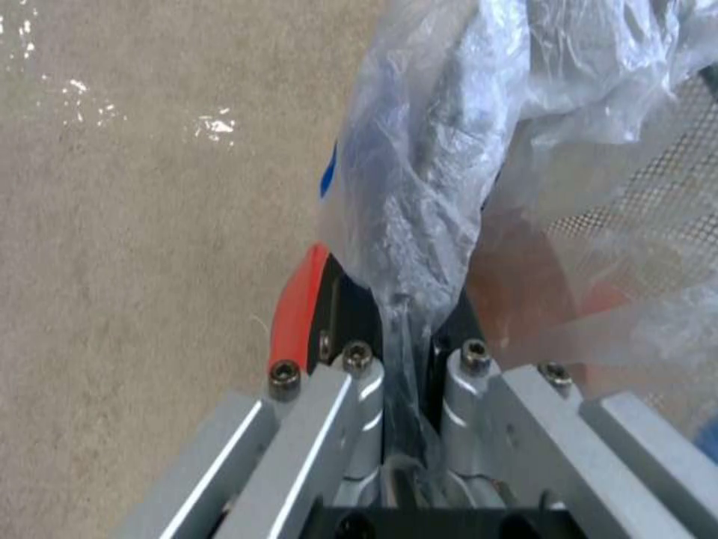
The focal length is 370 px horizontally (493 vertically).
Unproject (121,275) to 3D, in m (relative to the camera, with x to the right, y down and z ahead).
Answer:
(-0.274, 0.005, 0.418)

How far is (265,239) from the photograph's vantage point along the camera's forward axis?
0.464 metres

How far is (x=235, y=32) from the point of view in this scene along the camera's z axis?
0.490 metres

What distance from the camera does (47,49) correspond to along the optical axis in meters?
0.428

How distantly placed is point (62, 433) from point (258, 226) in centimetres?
26.6

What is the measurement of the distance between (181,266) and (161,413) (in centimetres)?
12.8

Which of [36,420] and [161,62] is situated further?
[161,62]

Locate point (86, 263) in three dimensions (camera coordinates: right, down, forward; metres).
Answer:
(-0.310, -0.005, 0.411)

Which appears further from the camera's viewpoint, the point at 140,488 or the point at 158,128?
the point at 158,128

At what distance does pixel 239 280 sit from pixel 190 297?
58 millimetres

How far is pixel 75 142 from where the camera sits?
42.3 cm

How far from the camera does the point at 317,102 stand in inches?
19.95

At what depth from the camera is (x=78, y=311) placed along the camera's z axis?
0.402 metres

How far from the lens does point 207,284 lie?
0.440 metres

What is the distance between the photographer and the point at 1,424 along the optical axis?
37.2 cm

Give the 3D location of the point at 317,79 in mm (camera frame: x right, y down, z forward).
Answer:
(-59, -200, 511)

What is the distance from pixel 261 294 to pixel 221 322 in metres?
0.052

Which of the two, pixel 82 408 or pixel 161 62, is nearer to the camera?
pixel 82 408

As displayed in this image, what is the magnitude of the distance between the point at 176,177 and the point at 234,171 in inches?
2.73

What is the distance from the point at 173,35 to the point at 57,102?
0.482 ft

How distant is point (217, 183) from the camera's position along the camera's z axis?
0.459 m
